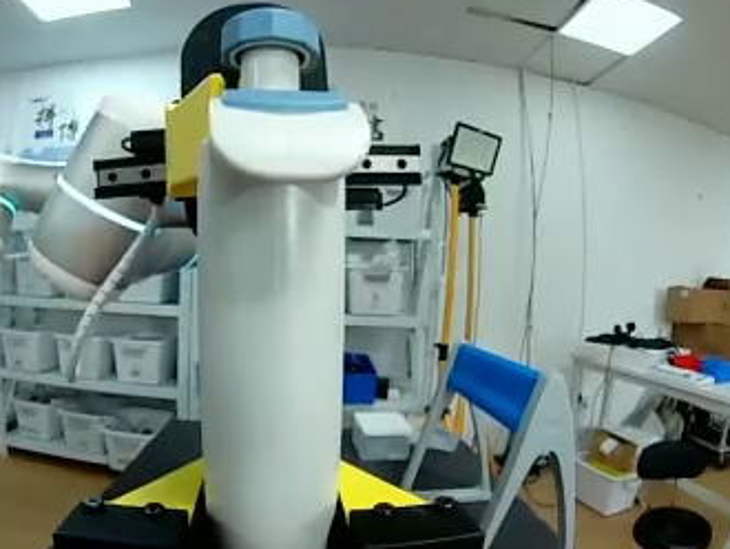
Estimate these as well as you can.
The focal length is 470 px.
Prompt: Compared with the spot at (x=7, y=366), is the spot at (x=616, y=308) farther from the camera?
Response: yes

Prompt: The spot at (x=355, y=5) or the spot at (x=607, y=519), which one's closer?
Response: the spot at (x=607, y=519)

Prompt: Tell me the distance from the viewpoint to the spot at (x=310, y=7).
Response: 2.35 m

Prompt: Depth to the spot at (x=164, y=324), please.
Response: 2.49 m

Prompt: Estimate depth: the spot at (x=474, y=251).
Response: 2.48 m

Prompt: Work out how far the spot at (x=164, y=324) is from the spot at (x=616, y=308).
Response: 3.03 m

